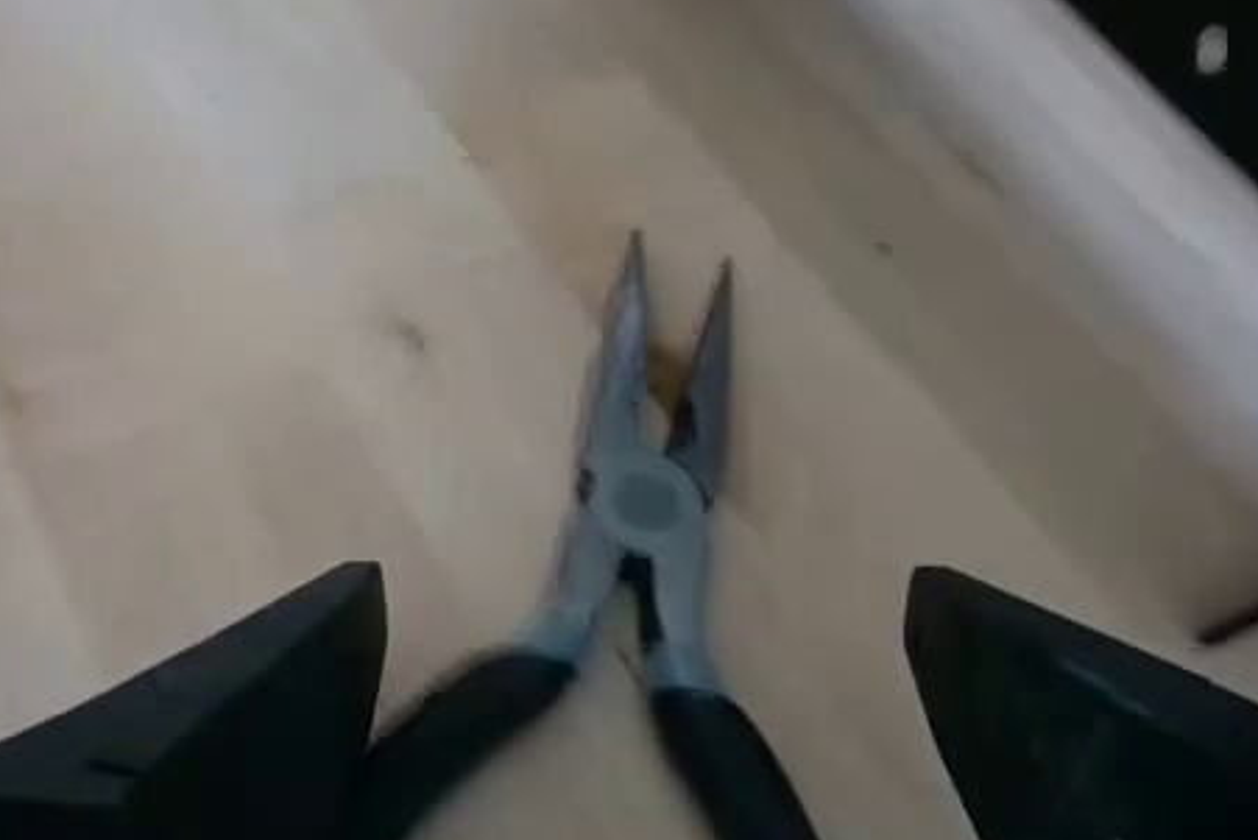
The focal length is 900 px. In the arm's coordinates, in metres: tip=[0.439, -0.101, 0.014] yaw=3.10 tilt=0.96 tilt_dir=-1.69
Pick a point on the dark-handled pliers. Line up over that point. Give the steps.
Dark-handled pliers: pixel (634, 542)
Spot straight below the gripper: (633, 623)
Error right in the image ≈ 0.000 m
Error up in the image ≈ 0.011 m
Image right, in the arm's axes = (cos(yaw), sin(yaw)) = (cos(3.10), sin(3.10)) = (-0.999, 0.042)
Image up, in the arm's axes = (-sin(yaw), cos(yaw)) = (-0.042, -0.999)
Move = error right × image right + error up × image up = 0.000 × (-0.999, 0.042) + 0.011 × (-0.042, -0.999) = (0.000, -0.011) m
Goal = tip + move = (0.439, -0.101) + (0.000, -0.011) = (0.439, -0.112) m
Distance to move = √(0.000² + (-0.011)²) = 0.011 m
Lined up already (within 0.02 m)? 0.011 < 0.02, so yes
